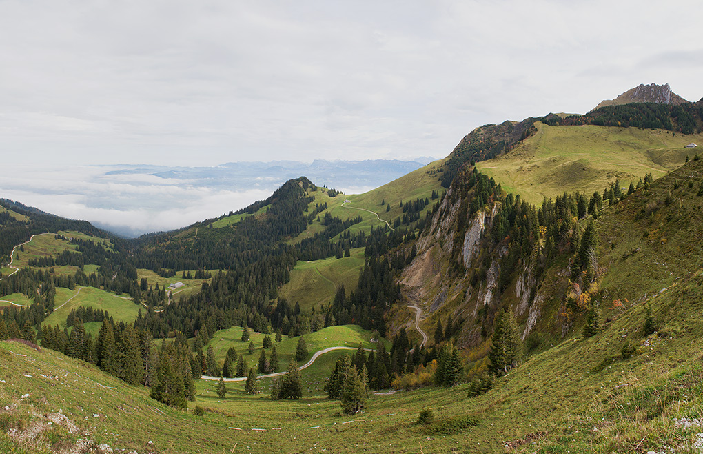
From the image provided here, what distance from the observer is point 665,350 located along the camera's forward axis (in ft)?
76.2

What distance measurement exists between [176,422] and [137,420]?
6317 millimetres

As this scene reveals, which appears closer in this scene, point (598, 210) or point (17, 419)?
point (17, 419)

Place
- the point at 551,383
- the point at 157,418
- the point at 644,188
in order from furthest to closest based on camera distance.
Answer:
the point at 644,188
the point at 157,418
the point at 551,383

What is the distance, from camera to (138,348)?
224 feet

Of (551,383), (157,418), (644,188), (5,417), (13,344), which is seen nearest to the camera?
(5,417)

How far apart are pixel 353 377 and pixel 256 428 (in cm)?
1711

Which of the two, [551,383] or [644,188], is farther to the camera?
[644,188]

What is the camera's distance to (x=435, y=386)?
65.5 metres

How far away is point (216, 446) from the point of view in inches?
1230

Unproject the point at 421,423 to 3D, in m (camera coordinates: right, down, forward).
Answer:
(6.86, 19.23, 32.00)

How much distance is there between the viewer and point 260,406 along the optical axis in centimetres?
6462

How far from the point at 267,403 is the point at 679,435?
72288mm

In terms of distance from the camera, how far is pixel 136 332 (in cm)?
7494

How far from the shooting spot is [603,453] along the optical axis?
10.4 meters

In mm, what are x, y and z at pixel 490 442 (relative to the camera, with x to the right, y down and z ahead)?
(9219, 14297, 21656)

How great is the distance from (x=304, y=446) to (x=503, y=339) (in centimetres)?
3337

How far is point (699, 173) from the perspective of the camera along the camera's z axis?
187 ft

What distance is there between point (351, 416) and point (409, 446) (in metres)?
27.2

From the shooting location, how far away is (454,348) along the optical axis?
62031 mm

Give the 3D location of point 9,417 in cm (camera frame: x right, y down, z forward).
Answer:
(-1976, 1103, 1888)

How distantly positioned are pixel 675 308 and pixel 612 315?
1762 centimetres

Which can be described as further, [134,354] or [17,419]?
[134,354]
